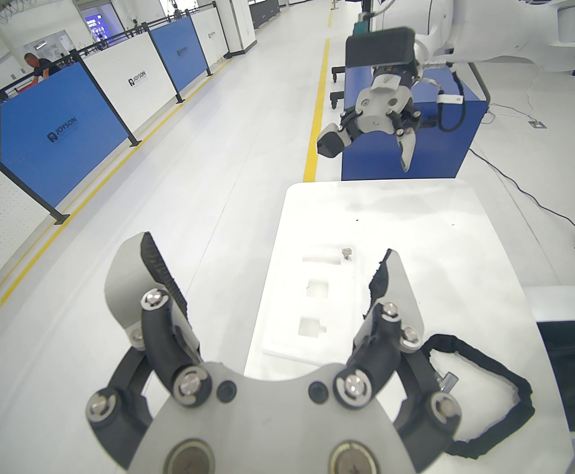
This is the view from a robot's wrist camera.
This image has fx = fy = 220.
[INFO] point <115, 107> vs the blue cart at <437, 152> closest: blue cart at <437, 152>
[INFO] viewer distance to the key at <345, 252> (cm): 54.8
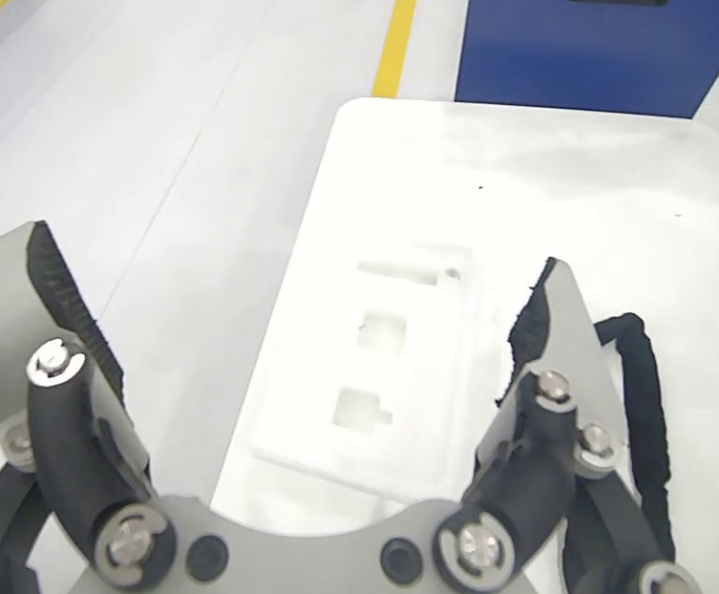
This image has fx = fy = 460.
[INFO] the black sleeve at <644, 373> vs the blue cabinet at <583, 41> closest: black sleeve
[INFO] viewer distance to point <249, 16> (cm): 197.8
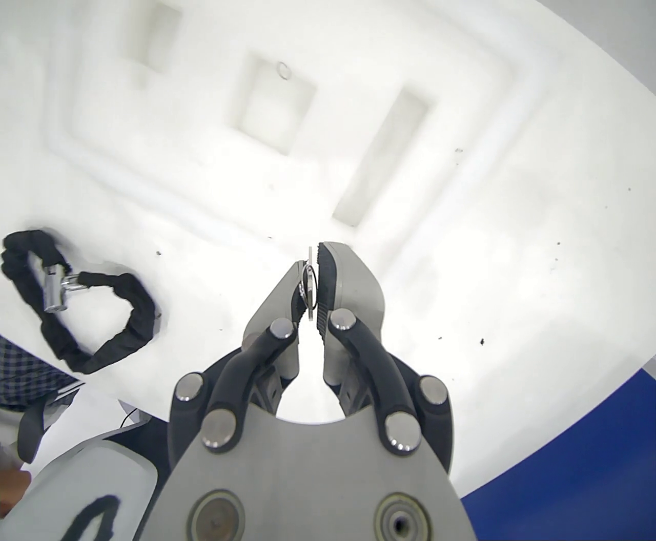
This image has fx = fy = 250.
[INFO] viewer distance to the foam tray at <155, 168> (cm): 18.4
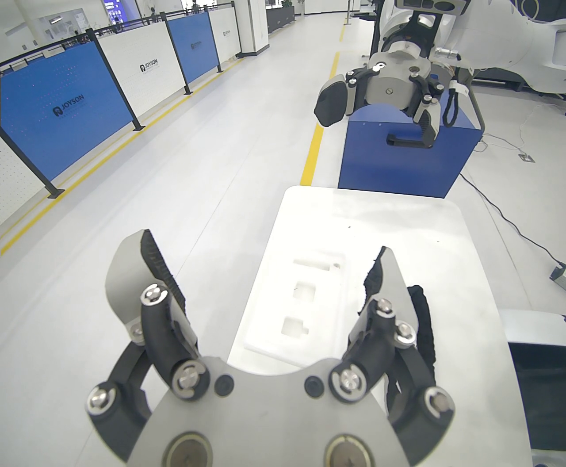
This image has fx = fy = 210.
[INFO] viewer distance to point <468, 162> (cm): 177.2
